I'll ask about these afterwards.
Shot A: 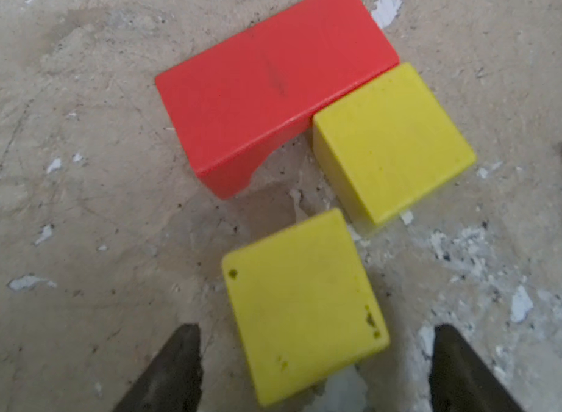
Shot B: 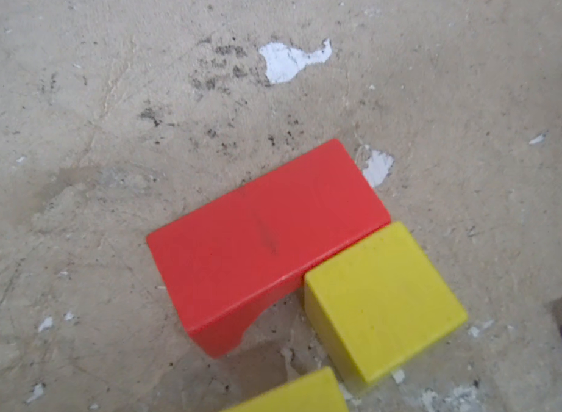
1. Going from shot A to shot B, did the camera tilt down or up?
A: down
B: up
B
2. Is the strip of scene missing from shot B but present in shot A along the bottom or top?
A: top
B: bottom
B
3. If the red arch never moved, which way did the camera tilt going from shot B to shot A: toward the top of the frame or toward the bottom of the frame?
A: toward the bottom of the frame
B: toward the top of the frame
A
